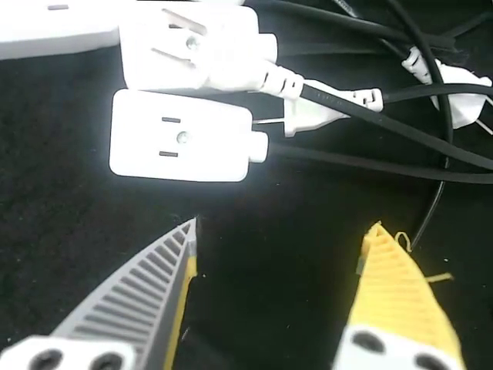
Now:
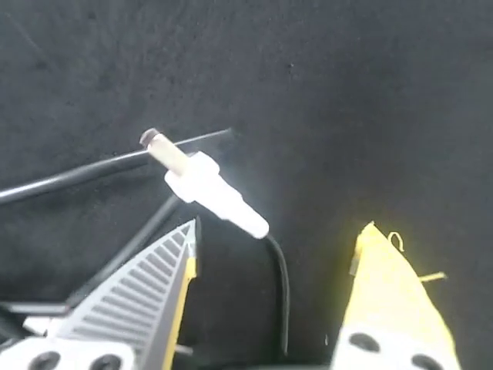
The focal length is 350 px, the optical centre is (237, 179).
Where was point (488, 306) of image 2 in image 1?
out of view
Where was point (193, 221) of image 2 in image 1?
moved
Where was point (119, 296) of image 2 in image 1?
on the gripper
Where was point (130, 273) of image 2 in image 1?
on the gripper
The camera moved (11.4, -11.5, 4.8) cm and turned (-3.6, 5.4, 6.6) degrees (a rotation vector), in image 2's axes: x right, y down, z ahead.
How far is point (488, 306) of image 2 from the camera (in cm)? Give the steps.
Same point in image 1: out of view, so can't triangulate
Estimated depth ≈ 15.2 cm
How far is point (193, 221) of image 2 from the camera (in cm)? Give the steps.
Same point in image 1: it moved, so can't triangulate
Estimated depth ≈ 11.7 cm
